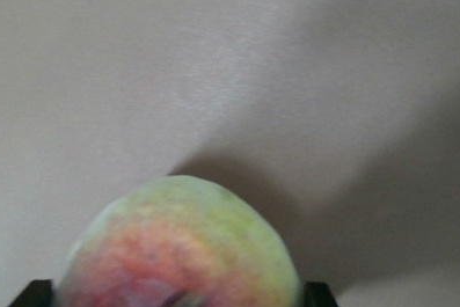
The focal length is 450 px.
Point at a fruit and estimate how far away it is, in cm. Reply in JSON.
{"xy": [179, 238], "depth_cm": 13.1}
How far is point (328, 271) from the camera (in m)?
0.168
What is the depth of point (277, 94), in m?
0.162
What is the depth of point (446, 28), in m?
0.139
